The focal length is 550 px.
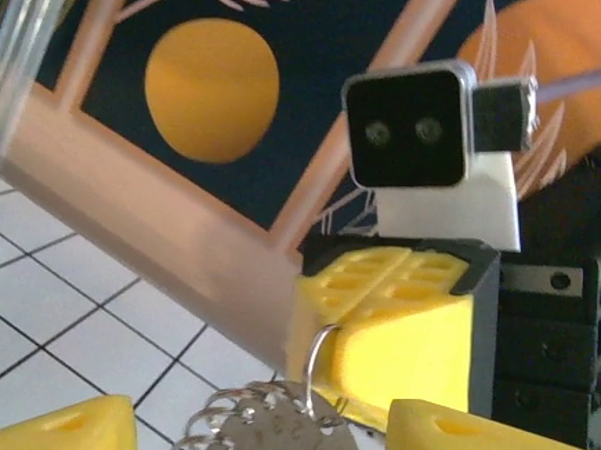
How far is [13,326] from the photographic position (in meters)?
0.476

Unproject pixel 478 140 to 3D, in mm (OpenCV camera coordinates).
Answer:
(60, -29, 191)

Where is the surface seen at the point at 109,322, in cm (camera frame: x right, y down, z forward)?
(-20.0, 10.2, 55.6)

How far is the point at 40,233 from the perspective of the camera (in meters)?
0.617

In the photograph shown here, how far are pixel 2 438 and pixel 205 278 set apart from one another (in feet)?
2.217

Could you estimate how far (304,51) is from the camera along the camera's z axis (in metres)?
0.644

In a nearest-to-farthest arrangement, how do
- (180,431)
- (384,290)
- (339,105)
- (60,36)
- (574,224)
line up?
1. (384,290)
2. (574,224)
3. (180,431)
4. (339,105)
5. (60,36)

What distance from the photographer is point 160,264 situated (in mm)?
750

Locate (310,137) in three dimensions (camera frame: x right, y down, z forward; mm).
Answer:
(11, -106, 668)

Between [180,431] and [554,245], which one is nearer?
[554,245]

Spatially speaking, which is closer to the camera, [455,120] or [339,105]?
[455,120]

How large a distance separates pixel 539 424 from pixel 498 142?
92 mm

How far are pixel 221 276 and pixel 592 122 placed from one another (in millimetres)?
471

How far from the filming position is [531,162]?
628mm

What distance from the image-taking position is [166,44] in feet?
2.211

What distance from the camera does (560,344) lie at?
181 mm

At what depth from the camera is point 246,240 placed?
0.715 metres

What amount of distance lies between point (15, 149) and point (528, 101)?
0.748m

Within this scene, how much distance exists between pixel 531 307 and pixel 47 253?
1.782 feet

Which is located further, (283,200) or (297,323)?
(283,200)

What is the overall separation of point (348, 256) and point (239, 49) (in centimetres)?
53.8

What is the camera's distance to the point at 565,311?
0.185 m

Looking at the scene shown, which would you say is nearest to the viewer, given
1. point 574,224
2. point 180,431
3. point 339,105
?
point 574,224
